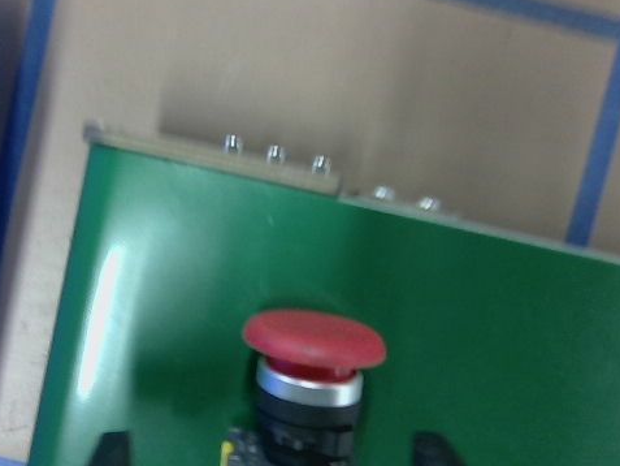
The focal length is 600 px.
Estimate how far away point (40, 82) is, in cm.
25.3
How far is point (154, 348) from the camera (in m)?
0.189
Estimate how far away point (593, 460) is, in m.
0.191
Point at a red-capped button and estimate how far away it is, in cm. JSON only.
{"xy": [304, 344], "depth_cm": 17.6}
